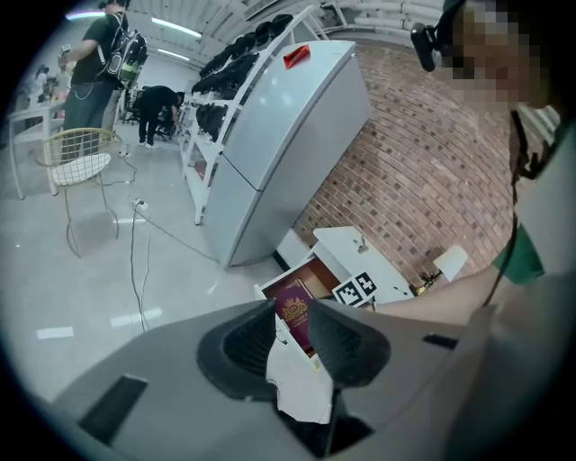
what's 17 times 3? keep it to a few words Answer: it's 51
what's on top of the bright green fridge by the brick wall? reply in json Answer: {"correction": "the fridge is pale grey or white, not bright green", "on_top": "something red"}
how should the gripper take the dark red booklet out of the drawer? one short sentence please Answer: grip it gently by its edges and lift it straight up so it clears the drawer sides.
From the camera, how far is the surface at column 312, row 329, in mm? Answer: 95
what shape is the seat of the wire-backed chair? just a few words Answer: round
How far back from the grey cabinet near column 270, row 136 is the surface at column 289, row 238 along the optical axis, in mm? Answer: 694
